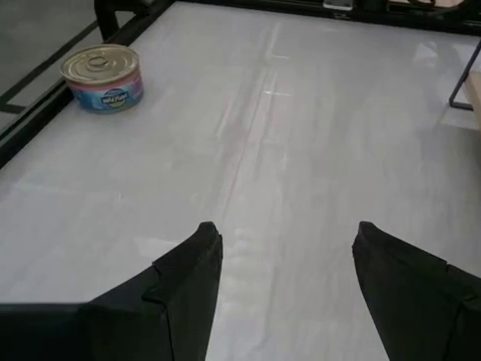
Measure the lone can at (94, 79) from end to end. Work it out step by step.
Real span ~ 7.7 cm
Edge pixels: (68, 84), (139, 73)
Apparent span = sqrt((139 - 68)**2 + (84 - 73)**2) = 72 px
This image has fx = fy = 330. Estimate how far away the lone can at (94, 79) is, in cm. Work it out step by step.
Depth = focal length * real span / apparent span = 330 * 7.7 / 72 = 35.3 cm
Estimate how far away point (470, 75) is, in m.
0.38
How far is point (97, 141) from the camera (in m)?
0.35
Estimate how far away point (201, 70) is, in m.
0.46
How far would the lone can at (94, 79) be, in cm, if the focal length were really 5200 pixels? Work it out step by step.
Depth = focal length * real span / apparent span = 5200 * 7.7 / 72 = 556.1 cm
